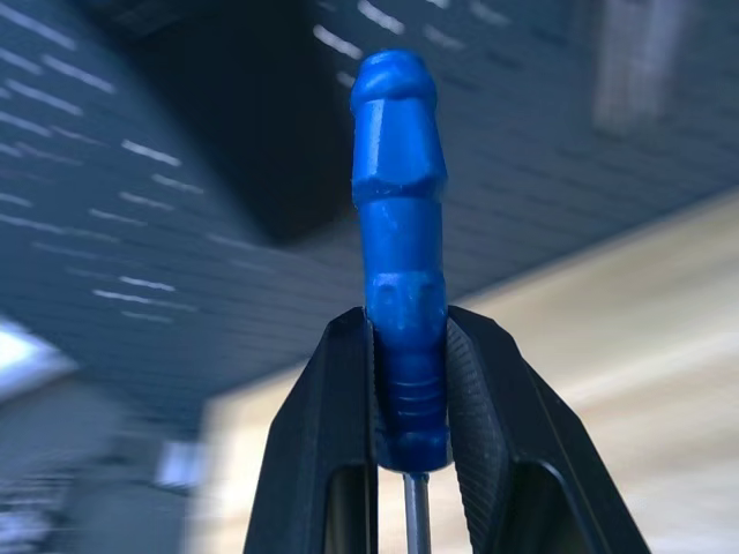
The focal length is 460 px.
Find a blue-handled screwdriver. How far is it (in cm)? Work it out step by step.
Position in the image: (398, 178)
Edges: (397, 51), (403, 473)
Size in pixels = sqrt((403 - 397)**2 + (473 - 51)**2) = 422 px
True size ~ 8.7 cm
Depth = focal length * true size / size in pixels = 460 * 8.7 / 422 = 9.5 cm
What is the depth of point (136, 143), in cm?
27.0
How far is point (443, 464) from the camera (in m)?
0.092
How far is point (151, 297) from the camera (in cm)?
36.7
